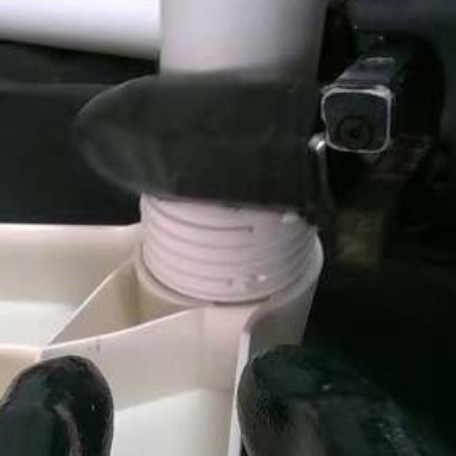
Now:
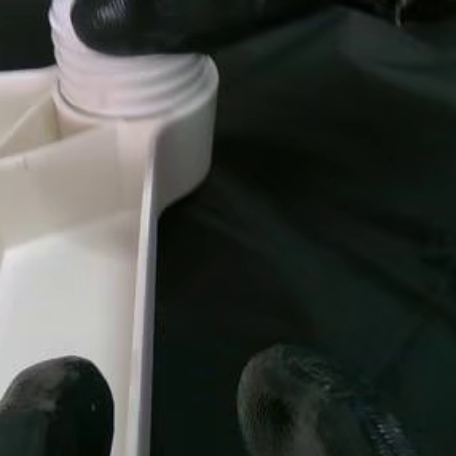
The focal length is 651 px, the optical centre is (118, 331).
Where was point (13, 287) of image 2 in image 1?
hidden
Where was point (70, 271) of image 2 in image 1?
hidden
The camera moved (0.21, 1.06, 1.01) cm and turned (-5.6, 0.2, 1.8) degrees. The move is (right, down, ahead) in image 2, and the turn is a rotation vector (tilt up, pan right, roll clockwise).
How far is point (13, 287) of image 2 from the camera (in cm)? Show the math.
Same point in image 1: hidden, so can't triangulate
Estimated depth ≈ 20.0 cm
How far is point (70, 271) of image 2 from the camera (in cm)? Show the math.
Same point in image 1: hidden, so can't triangulate
Estimated depth ≈ 20.3 cm
